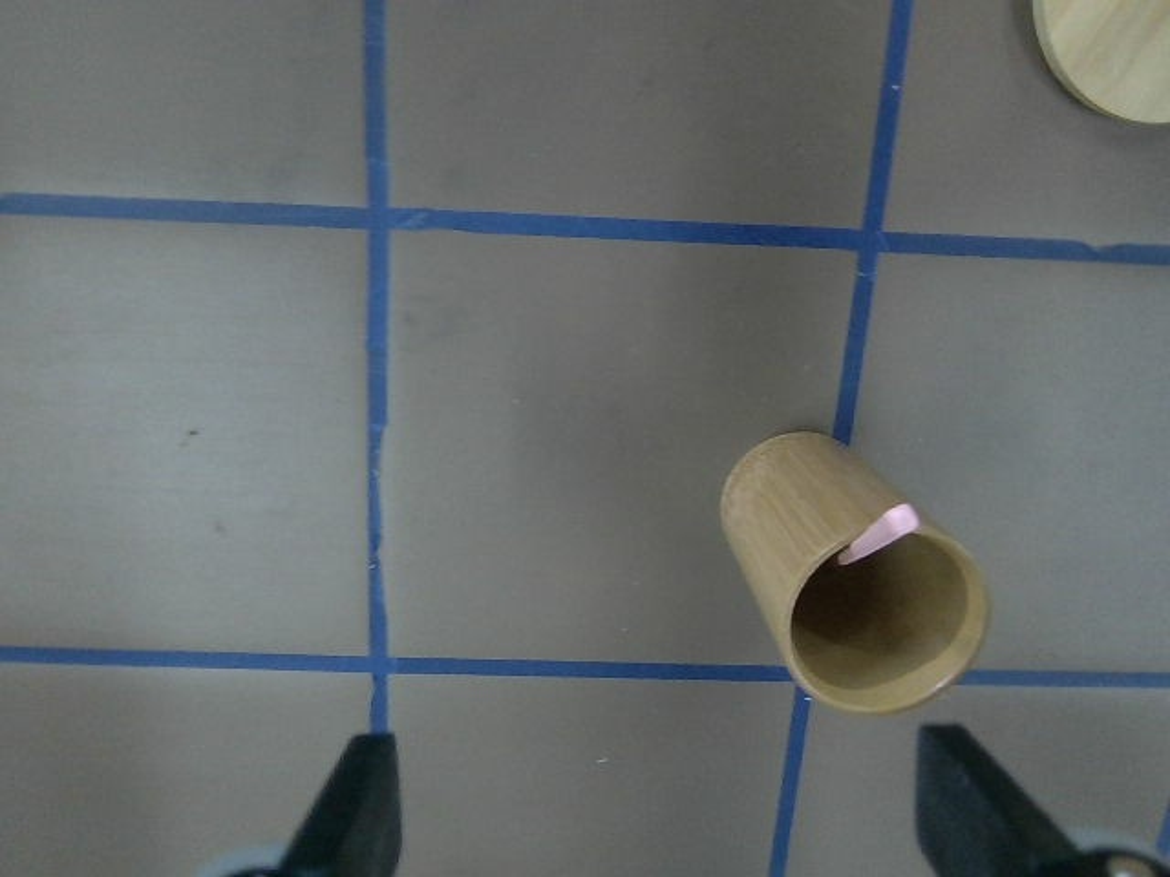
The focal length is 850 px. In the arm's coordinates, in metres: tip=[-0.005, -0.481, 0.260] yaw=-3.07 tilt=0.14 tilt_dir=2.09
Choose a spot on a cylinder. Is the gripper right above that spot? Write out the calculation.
Cylinder: pixel (807, 488)
Going straight down, the gripper lands at: (580, 432)
Gap right in the picture ≈ 0.090 m
Gap up in the picture ≈ -0.011 m
Picture right, in the arm's axes = (cos(yaw), sin(yaw)) = (cos(-3.07), sin(-3.07)) = (-0.997, -0.072)
Picture up, in the arm's axes = (-sin(yaw), cos(yaw)) = (0.072, -0.997)
Move = gap right * picture right + gap up * picture up = 0.090 * (-0.997, -0.072) + (-0.011) * (0.072, -0.997) = (-0.091, 0.004) m
New position = tip + move = (-0.005, -0.481) + (-0.091, 0.004) = (-0.096, -0.477) m
Length of the move = sqrt((-0.091)^2 + 0.004^2) = 0.091 m
Lined up (within 0.02 m)? 0.091 >= 0.02, so no
